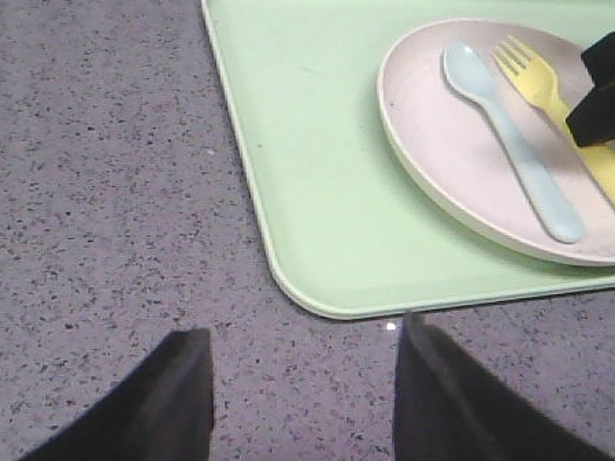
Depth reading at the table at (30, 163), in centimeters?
That's 33.4 cm.

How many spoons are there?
Just one

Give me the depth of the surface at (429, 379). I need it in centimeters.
10.0 cm, roughly.

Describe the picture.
A pale green tray sits on a speckled grey surface, holding a light pink plate with a blue spoon and a yellow fork, with dark gripper parts at the edges.

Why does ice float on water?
Ice is less dense than liquid water because water expands when it freezes.

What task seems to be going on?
The gripper seems to be handling the toy-like cutlery at the right side of the photo.

